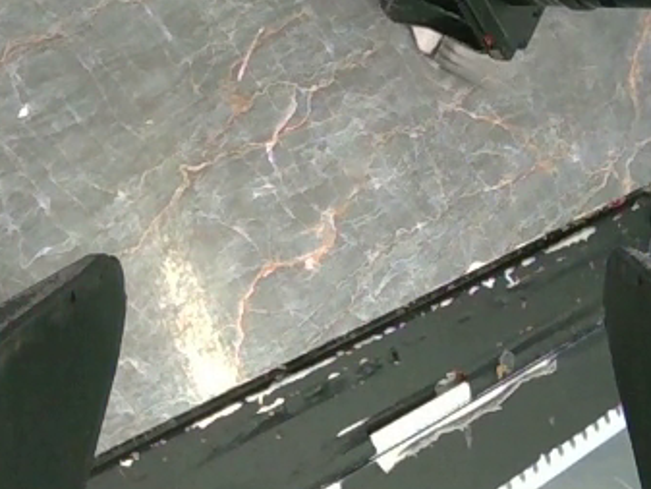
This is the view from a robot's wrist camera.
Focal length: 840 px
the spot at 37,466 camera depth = 0.115 metres.
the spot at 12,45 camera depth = 0.388 metres.
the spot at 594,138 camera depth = 0.549 metres.
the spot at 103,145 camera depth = 0.404 metres.
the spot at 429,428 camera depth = 0.475 metres.
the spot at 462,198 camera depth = 0.497 metres.
